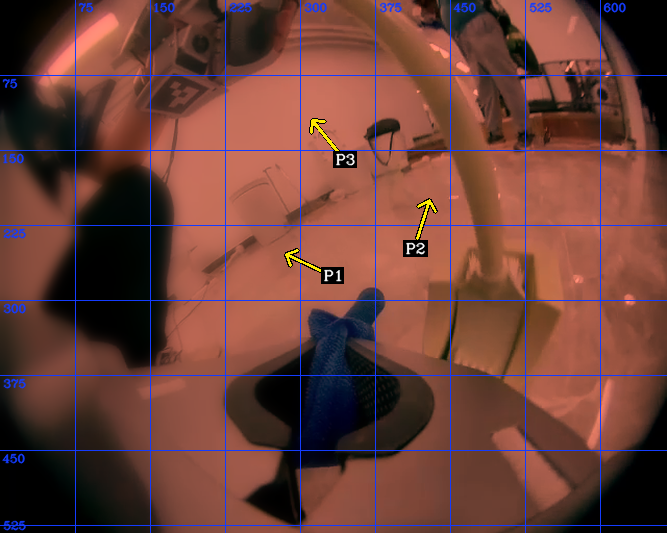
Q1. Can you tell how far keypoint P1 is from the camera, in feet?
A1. Its depth is about 2.4 feet.

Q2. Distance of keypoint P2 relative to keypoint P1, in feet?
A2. Somewhere around 2.1 feet.

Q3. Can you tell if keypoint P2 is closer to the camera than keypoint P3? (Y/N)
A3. Y

